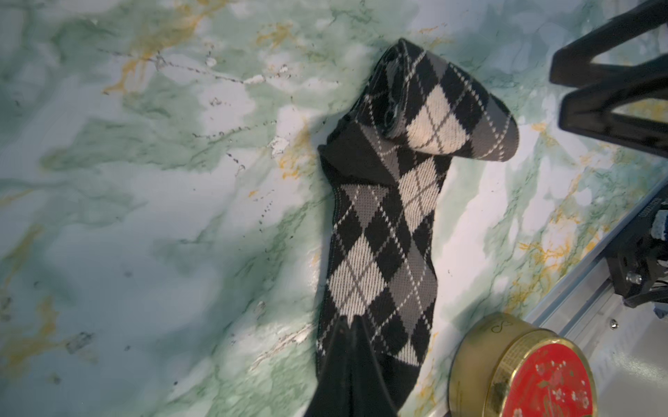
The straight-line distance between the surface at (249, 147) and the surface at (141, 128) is 4.9 cm.
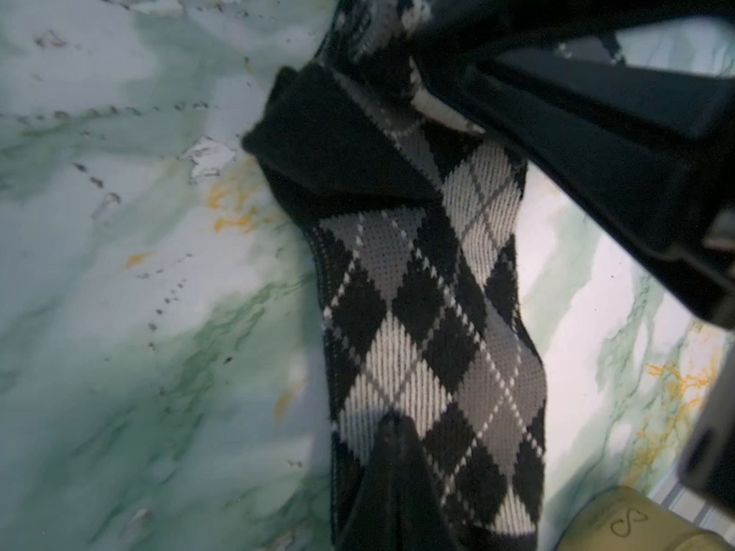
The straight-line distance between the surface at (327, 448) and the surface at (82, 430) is 5.8 cm.
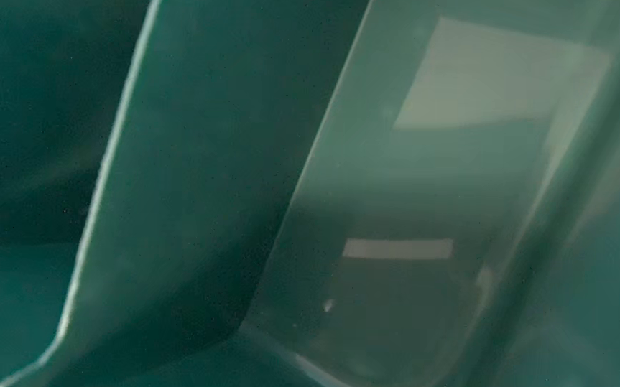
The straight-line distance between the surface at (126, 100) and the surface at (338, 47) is 7.1 cm.
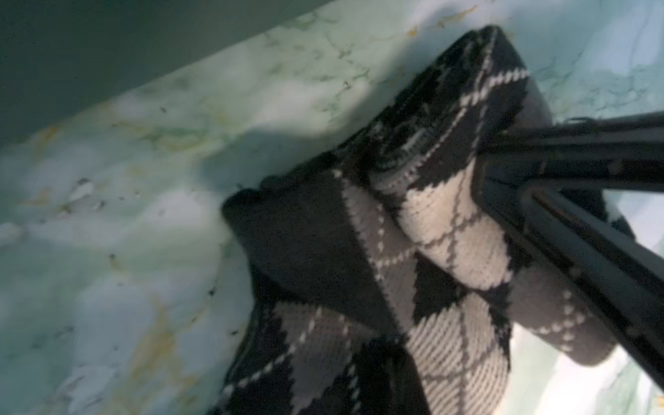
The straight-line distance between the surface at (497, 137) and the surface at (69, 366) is 11.2 cm.
